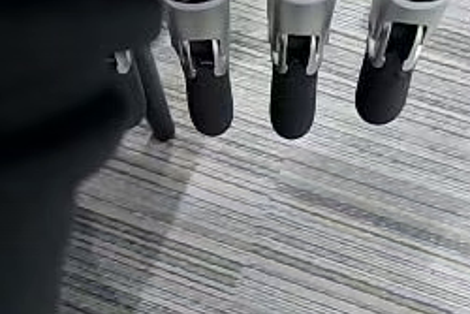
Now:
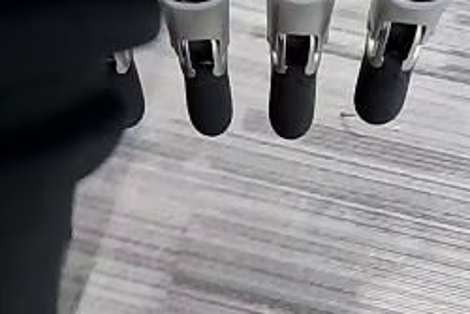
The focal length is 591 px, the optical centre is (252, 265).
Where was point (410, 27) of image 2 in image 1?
on the gripper
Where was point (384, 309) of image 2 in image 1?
out of view
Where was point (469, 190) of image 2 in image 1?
out of view
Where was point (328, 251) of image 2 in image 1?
[444, 169]
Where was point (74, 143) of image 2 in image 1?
on the gripper
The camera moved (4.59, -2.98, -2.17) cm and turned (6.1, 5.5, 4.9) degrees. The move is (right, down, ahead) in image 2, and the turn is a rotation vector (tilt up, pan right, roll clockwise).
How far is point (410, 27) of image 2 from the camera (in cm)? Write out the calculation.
Match in image 1: it moves with the camera, so can't triangulate
Estimated depth ≈ 14.9 cm
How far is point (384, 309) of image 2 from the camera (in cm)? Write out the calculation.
Match in image 1: out of view, so can't triangulate
Estimated depth ≈ 62.7 cm
